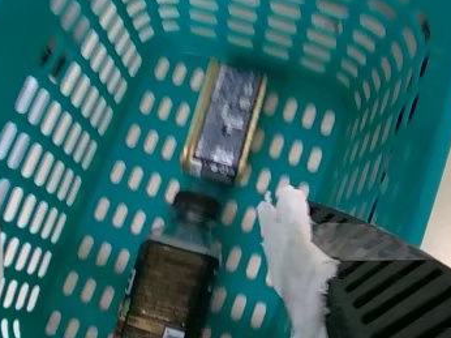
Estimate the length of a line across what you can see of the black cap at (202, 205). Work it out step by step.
Physical size ~ 3.8 cm
Opposite edges: (174, 197), (219, 210)
Size in pixels = sqrt((219 - 174)**2 + (210 - 197)**2) = 47 px
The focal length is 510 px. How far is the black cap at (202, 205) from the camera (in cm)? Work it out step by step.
Depth = focal length * physical size / size in pixels = 510 * 3.8 / 47 = 41.2 cm
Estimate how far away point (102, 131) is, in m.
0.445
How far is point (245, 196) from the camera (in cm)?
44.7
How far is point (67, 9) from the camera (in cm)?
34.5
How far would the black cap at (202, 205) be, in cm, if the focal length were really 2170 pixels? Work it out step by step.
Depth = focal length * physical size / size in pixels = 2170 * 3.8 / 47 = 175.4 cm
